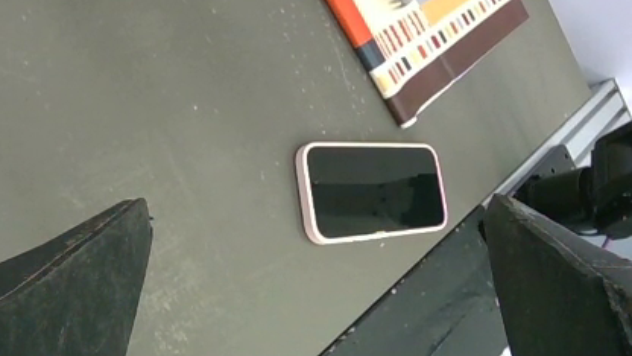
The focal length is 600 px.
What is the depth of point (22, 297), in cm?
8.7
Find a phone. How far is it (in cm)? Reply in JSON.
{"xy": [362, 189], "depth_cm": 46.8}
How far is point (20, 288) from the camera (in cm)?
8.9
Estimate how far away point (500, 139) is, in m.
0.622
